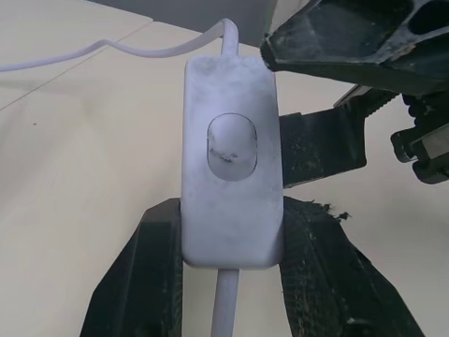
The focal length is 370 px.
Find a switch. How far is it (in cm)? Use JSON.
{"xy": [232, 169], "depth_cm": 8.9}
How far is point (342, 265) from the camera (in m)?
0.067
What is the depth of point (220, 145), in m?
0.090
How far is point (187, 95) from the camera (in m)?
0.096
